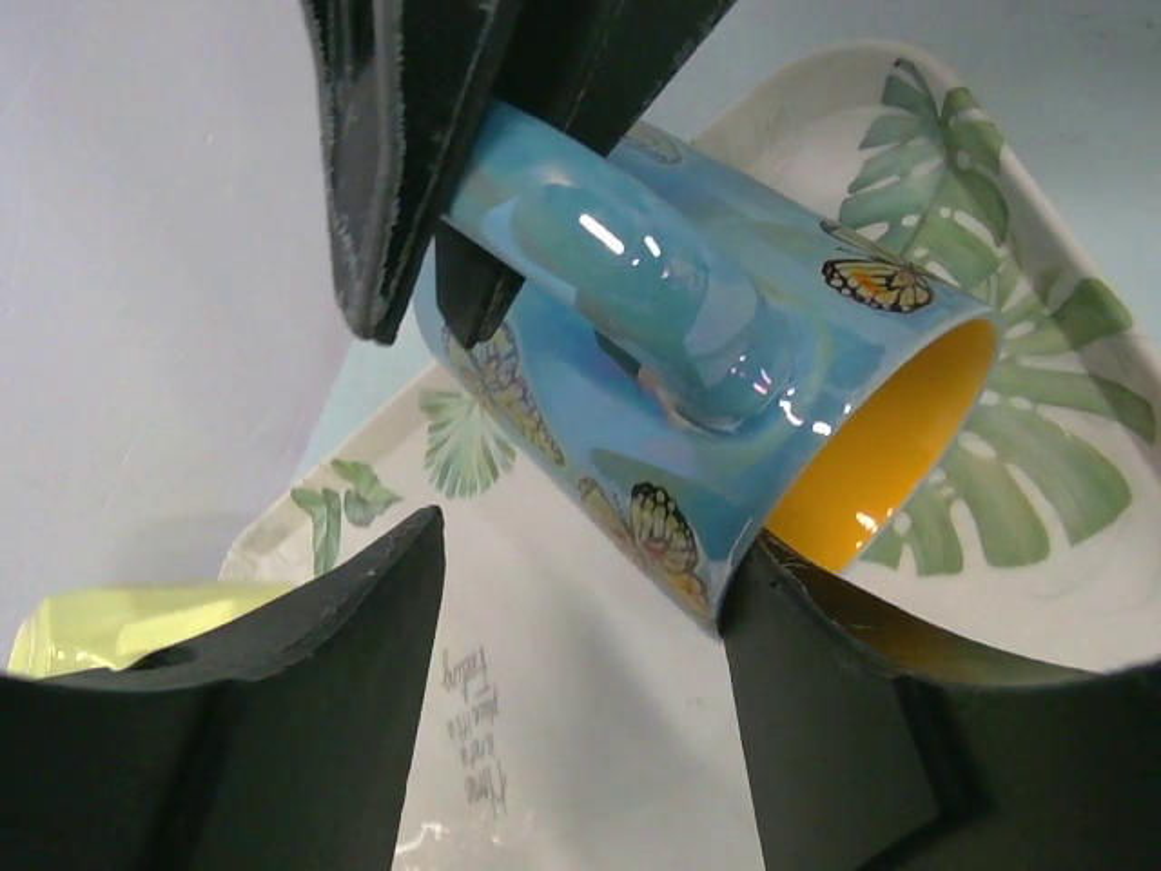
the flowered tray seen at (x=577, y=730) z-depth = 9 inches
physical length of the mug handle = 2 inches
estimated depth of the blue butterfly mug = 4 inches
